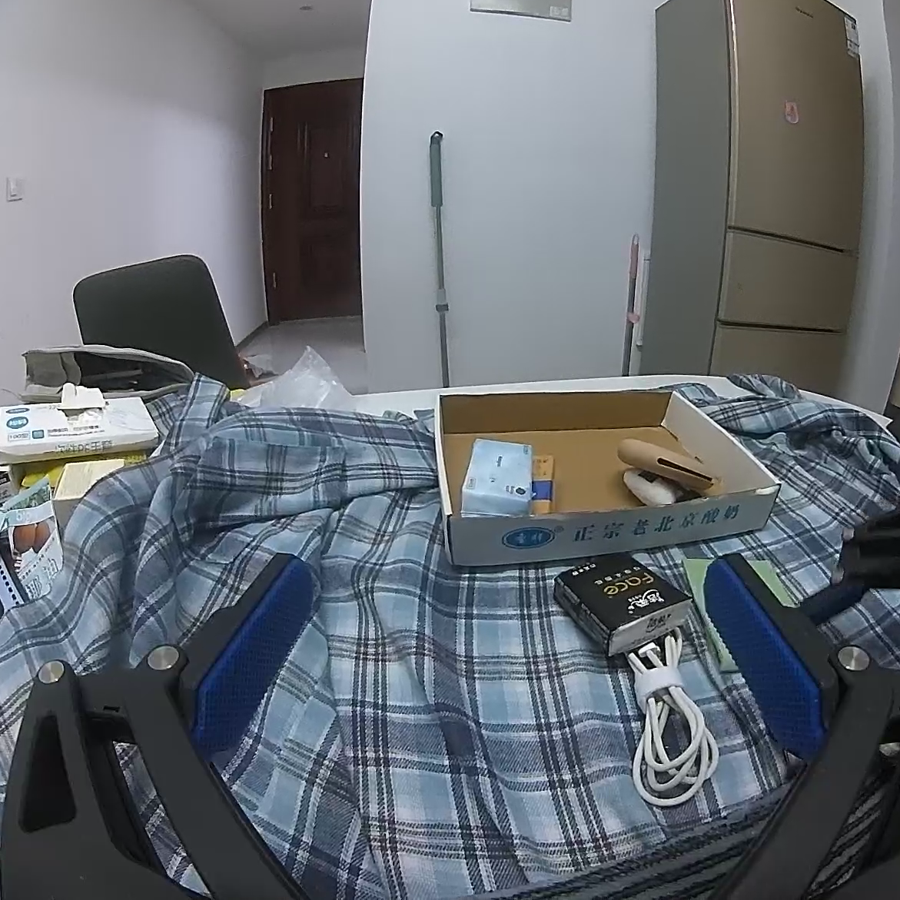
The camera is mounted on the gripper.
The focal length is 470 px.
Would cropping away the left half of this picture keep the glossy black packet seen at (621, 601) in view?
A: yes
B: no
-> A
Moving the glossy black packet seen at (621, 601) away from the photo's centre by pushing: which side is the pusher on, right or left?
A: left
B: right
-> A
